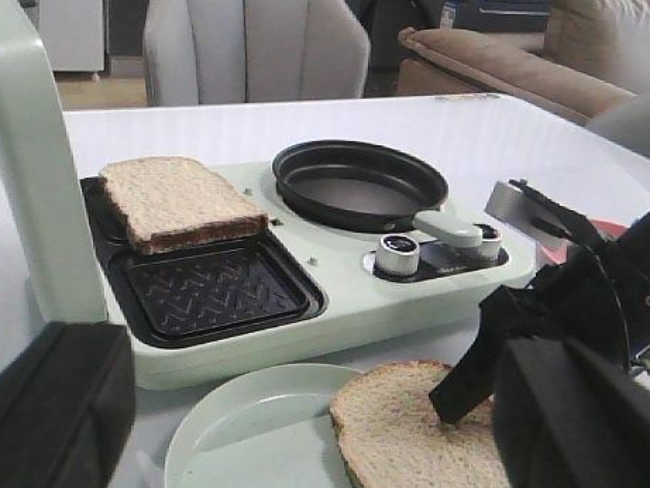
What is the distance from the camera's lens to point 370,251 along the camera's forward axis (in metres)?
0.553

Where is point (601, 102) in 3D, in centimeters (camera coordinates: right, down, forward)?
(62.0, -31.9, 155.5)

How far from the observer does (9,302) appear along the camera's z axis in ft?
1.732

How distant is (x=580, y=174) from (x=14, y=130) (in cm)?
78.3

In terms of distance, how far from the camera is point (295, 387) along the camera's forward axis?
47.3 centimetres

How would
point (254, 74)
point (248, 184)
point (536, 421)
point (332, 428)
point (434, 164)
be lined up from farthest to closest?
point (254, 74) → point (434, 164) → point (248, 184) → point (332, 428) → point (536, 421)

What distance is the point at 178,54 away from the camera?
4.369 feet

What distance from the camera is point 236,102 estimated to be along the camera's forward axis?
1483 mm

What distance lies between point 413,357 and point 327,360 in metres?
0.069

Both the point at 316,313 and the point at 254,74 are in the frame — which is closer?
the point at 316,313

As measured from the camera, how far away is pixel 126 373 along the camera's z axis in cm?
9.9

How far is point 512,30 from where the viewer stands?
2260mm

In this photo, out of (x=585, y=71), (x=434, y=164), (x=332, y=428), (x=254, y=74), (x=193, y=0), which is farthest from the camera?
(x=585, y=71)

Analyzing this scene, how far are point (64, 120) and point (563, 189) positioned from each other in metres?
0.696

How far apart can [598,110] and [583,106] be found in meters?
0.047

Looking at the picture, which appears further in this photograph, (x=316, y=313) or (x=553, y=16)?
(x=553, y=16)

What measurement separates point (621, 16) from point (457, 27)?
477 mm

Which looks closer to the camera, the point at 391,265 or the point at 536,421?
the point at 536,421

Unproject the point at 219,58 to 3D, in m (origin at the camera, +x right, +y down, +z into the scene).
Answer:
(-0.221, -0.387, 1.429)

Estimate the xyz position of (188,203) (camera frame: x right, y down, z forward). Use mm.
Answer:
(-109, -32, 549)

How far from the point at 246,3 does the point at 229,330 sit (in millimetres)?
1149

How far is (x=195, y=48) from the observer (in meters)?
1.388

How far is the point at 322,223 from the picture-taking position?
1.911ft
